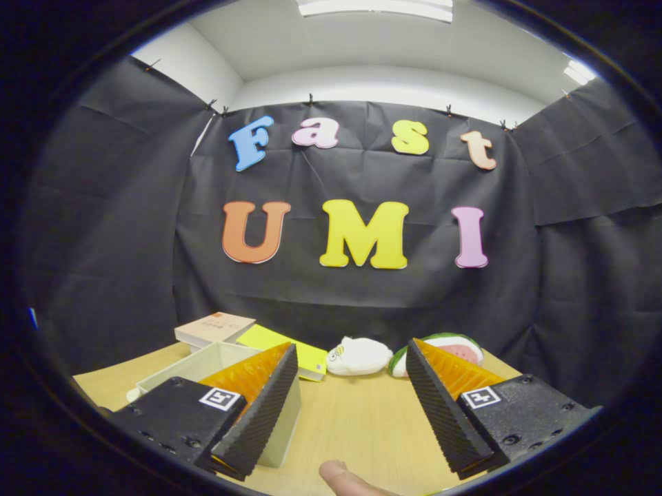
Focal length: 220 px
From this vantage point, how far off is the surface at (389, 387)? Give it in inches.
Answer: Maybe 17.6 in.
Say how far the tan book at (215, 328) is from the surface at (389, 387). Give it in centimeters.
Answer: I'd say 50.5 cm.
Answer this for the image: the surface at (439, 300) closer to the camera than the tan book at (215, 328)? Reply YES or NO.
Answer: NO
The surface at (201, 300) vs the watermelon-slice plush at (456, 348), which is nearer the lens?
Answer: The watermelon-slice plush at (456, 348), by the look of it.
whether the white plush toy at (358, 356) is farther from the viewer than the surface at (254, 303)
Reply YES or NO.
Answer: NO
